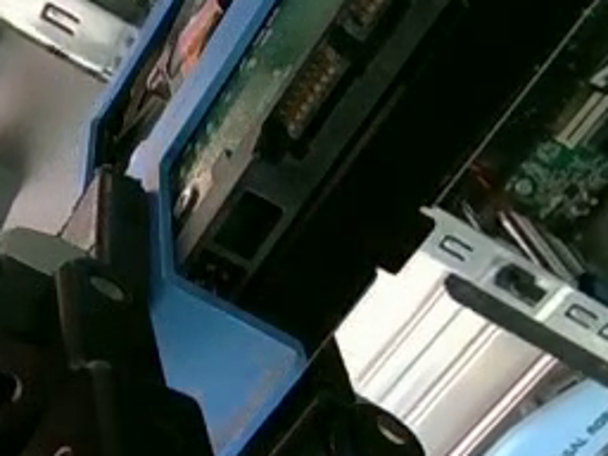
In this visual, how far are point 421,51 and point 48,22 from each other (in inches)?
7.12

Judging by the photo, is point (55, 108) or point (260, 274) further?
point (55, 108)

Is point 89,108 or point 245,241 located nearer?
point 245,241

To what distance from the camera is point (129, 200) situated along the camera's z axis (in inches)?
6.06

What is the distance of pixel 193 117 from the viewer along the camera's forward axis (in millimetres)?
163

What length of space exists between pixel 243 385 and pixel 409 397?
0.436 m

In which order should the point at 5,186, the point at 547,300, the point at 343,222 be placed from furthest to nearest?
the point at 5,186, the point at 547,300, the point at 343,222

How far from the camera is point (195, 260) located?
140mm

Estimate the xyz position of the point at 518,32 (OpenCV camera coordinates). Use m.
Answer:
(0.026, -0.024, 0.130)

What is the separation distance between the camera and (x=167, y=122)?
172 millimetres

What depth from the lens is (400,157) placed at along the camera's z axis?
0.445 ft

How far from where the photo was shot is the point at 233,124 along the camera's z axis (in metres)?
0.149

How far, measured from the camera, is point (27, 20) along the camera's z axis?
28.1 centimetres

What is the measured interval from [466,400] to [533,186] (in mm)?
138

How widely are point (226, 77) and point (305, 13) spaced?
2.4 centimetres

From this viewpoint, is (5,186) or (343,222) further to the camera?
(5,186)

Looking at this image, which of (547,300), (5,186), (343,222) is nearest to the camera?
(343,222)

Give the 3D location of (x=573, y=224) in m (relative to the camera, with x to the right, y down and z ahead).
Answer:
(0.132, 0.000, 0.504)

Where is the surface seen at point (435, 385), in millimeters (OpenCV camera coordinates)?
(74, 91, 556)

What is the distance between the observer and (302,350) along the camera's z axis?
0.138 metres

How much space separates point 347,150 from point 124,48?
0.557 feet

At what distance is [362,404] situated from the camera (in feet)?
0.446

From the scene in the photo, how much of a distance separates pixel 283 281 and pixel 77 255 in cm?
3.1
